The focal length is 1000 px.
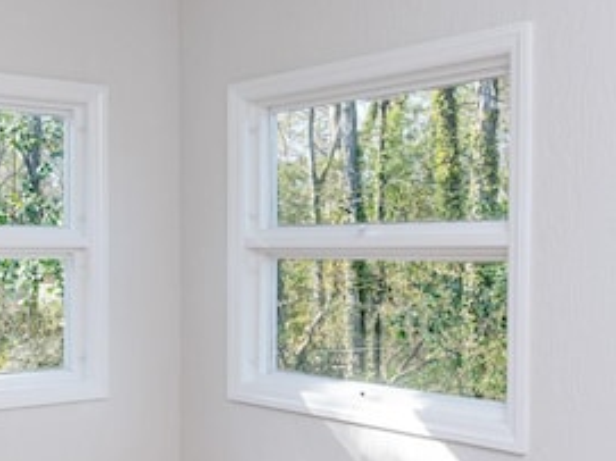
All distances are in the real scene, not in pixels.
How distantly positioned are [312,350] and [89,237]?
2.87 ft

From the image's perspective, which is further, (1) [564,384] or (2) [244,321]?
(2) [244,321]

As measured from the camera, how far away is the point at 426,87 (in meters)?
2.92

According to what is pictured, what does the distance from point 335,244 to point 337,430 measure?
1.91 ft

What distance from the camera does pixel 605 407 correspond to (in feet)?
7.77

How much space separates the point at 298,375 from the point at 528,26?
143 cm

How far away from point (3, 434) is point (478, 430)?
157 cm

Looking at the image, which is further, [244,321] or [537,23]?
[244,321]

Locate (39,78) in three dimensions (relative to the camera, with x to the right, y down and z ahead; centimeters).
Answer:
(-90, -51, 331)

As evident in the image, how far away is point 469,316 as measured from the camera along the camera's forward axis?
281 cm

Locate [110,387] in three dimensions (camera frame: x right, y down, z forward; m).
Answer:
(-0.70, 0.56, 3.49)

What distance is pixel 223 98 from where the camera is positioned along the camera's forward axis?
3506 mm

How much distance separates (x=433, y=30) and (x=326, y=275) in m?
0.90

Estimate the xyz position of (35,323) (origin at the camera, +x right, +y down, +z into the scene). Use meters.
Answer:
(-0.95, 0.33, 3.41)

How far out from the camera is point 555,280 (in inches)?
97.9

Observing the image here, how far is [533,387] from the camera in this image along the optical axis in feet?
8.26

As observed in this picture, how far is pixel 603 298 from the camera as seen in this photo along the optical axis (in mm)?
2385

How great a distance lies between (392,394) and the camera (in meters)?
3.01

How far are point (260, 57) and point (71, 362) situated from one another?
125 cm

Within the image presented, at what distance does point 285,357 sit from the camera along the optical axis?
3.45m

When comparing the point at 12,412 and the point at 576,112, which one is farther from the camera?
the point at 12,412
